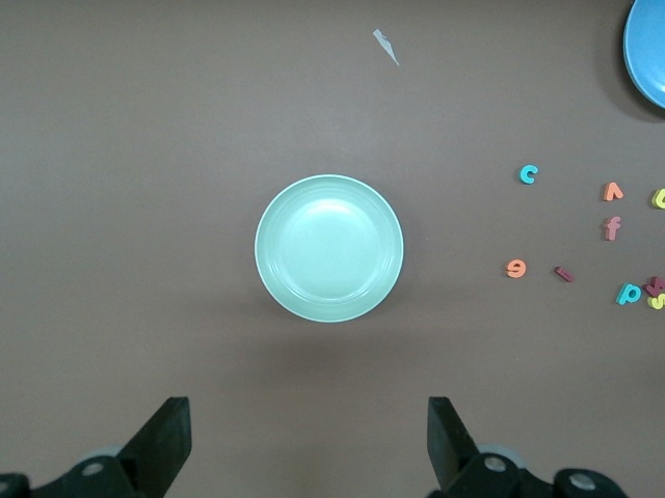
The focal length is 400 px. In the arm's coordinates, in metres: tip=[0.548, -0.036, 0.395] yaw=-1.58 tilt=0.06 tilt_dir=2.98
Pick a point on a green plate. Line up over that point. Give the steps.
Green plate: pixel (328, 246)
Where the gripper would land: (330, 257)
Gap right in the picture ≈ -0.003 m
Gap up in the picture ≈ 0.015 m
Picture right, in the arm's axes = (cos(yaw), sin(yaw)) = (cos(-1.58), sin(-1.58)) = (-0.009, -1.000)
Picture up, in the arm's axes = (-sin(yaw), cos(yaw)) = (1.000, -0.009)
Move = gap right * picture right + gap up * picture up = -0.003 * (-0.009, -1.000) + 0.015 * (1.000, -0.009) = (0.015, 0.003) m
Target = tip + move = (0.548, -0.036) + (0.015, 0.003) = (0.563, -0.033) m
Length of the move = sqrt(0.015^2 + 0.003^2) = 0.015 m
Lined up already (within 0.02 m)? 0.015 < 0.02, so yes
